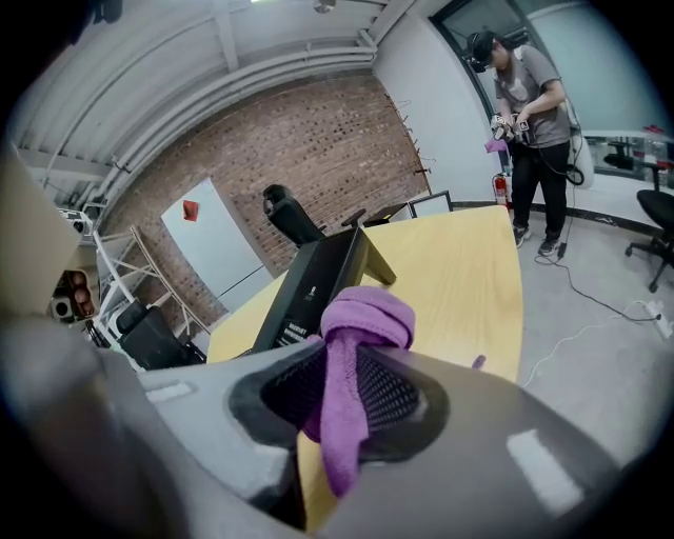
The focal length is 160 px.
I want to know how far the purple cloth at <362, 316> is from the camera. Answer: The camera's distance to the purple cloth at <362, 316> comes out to 10 cm.
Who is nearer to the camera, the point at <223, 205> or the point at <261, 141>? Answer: From the camera's viewpoint, the closer of the point at <223, 205> and the point at <261, 141> is the point at <223, 205>.
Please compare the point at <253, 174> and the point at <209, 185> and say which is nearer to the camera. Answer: The nearer to the camera, of the point at <253, 174> and the point at <209, 185>, is the point at <209, 185>.
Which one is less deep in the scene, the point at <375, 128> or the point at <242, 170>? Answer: Of the point at <375, 128> and the point at <242, 170>, the one in front from the camera's view is the point at <242, 170>.
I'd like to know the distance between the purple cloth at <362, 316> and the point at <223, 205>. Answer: A string stretched from the purple cloth at <362, 316> to the point at <223, 205> would measure 133 cm.
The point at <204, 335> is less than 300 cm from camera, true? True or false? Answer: true
